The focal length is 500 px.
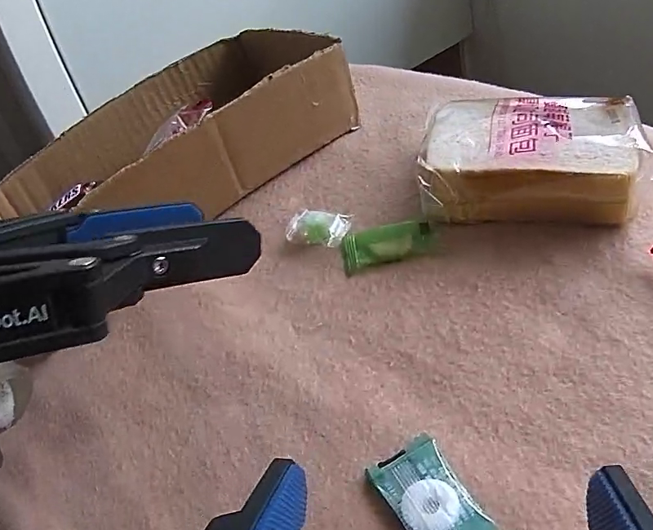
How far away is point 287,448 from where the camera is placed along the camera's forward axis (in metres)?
0.18

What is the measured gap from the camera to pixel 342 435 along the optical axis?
0.17 meters

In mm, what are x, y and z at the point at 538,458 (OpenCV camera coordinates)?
(69, 64, 146)

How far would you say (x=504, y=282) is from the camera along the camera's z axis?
205 millimetres

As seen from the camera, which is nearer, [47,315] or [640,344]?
[47,315]

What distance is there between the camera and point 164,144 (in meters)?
0.26

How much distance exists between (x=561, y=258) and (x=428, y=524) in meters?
0.13

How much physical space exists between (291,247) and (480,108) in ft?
0.41

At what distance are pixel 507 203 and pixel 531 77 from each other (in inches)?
26.23

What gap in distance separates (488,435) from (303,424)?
0.226 ft

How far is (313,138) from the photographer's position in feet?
1.05

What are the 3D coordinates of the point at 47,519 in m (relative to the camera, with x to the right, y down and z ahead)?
(-0.136, 0.106, 0.184)

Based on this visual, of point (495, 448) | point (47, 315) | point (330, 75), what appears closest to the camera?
point (47, 315)

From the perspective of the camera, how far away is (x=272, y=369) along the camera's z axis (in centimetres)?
20.5

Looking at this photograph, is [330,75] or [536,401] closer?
[536,401]

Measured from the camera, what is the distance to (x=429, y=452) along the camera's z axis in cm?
15.4

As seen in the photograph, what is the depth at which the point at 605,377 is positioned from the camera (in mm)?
159

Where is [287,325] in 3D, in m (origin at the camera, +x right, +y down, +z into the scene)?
(-0.018, 0.027, 0.224)

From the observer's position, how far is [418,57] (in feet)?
2.39

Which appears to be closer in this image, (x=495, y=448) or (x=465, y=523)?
(x=465, y=523)

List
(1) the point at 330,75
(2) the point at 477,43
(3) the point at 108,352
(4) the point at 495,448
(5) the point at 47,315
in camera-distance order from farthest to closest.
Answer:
(2) the point at 477,43 > (1) the point at 330,75 > (3) the point at 108,352 > (4) the point at 495,448 > (5) the point at 47,315

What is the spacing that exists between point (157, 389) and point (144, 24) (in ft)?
1.25

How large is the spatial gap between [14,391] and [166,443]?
69mm
